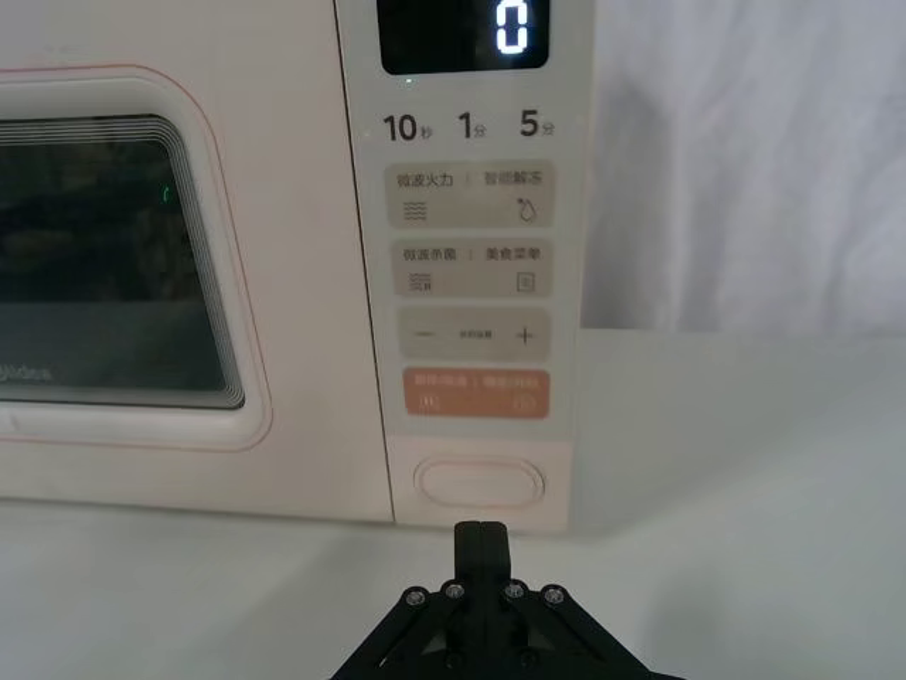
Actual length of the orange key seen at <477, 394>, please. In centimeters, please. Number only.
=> 5.8
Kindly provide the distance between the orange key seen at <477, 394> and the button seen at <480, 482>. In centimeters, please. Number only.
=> 4.5
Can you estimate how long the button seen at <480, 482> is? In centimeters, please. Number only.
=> 5.7
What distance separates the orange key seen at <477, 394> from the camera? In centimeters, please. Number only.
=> 22.7
